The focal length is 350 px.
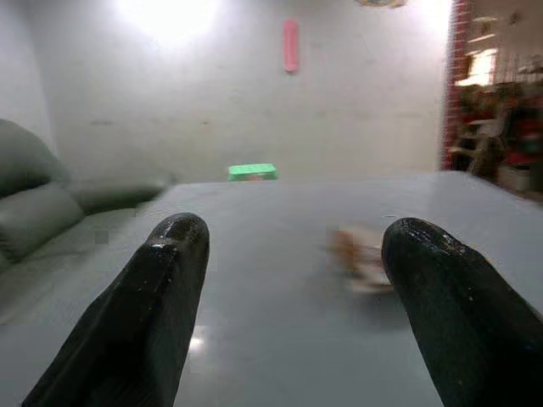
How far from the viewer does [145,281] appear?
0.07 metres

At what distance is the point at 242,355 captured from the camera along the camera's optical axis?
0.29 meters

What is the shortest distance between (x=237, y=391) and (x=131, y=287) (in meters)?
0.23

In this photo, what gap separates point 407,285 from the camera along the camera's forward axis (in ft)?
0.29

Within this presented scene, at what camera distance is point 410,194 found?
80.0cm

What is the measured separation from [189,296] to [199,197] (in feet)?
2.57

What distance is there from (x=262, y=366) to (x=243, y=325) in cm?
6.1

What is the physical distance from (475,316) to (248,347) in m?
0.27

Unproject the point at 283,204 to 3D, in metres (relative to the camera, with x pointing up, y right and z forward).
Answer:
(0.000, 0.022, 0.787)

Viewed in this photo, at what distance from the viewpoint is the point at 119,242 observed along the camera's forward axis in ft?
1.85

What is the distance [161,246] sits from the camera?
0.08 meters

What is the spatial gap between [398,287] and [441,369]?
0.02 meters

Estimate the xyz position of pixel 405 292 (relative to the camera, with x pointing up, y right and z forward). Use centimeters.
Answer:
(-2.3, 3.4, 8.9)

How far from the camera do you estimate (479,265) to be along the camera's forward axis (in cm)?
7.2

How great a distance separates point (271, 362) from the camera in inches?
11.18

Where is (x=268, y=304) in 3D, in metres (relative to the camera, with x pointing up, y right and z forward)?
(-0.107, -0.006, 0.368)

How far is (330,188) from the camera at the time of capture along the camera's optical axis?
86.0cm

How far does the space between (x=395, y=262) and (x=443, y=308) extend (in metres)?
0.02
